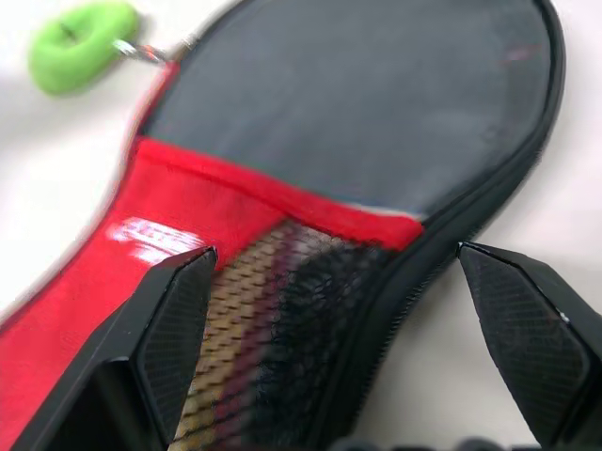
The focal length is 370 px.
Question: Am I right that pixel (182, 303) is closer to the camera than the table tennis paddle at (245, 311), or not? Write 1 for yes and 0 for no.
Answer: 1

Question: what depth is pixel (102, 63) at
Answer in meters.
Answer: Approximately 0.242 m.

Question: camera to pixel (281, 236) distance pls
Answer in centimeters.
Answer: I'd say 11.8 cm.

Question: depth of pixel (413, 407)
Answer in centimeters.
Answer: Somewhere near 10.0 cm.

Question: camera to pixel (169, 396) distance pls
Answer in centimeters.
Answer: Estimated at 6.8 cm.

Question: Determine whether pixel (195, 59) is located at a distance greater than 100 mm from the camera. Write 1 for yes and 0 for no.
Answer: 1

